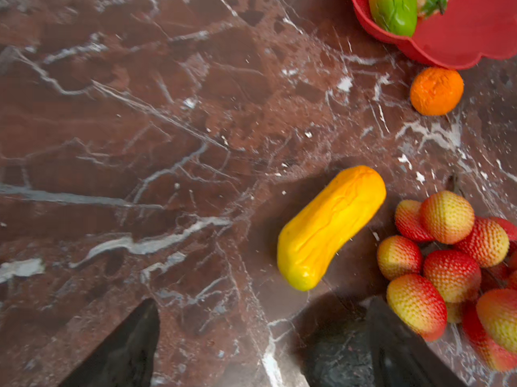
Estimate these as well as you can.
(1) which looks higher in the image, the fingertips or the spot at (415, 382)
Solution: The fingertips are higher in the image.
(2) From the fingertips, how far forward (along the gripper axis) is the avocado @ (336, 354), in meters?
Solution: Roughly 0.049 meters.
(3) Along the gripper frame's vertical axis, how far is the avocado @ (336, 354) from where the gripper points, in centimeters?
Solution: It's 11.0 centimeters down.
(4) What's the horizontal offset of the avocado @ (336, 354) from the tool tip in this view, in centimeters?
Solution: Just about 5.4 centimeters to the right.
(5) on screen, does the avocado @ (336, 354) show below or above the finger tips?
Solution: In the photo, the avocado @ (336, 354) is below the finger tips.
